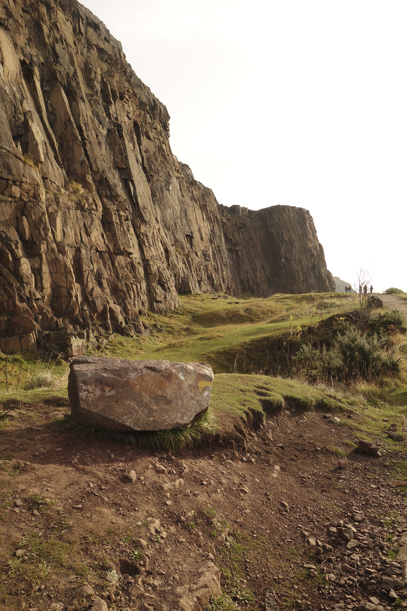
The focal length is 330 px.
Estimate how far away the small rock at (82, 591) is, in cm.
268.8
